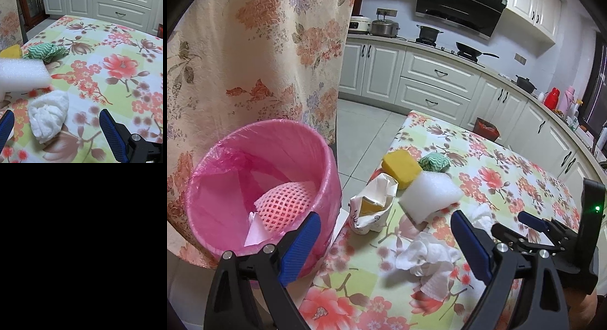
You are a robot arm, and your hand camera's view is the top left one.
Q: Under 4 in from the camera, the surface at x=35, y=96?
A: No.
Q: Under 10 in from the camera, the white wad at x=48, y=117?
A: Yes.
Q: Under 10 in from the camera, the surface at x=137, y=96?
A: Yes.
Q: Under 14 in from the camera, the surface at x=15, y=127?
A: Yes.
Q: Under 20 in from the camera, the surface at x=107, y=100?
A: Yes.
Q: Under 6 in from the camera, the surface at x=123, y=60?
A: No.
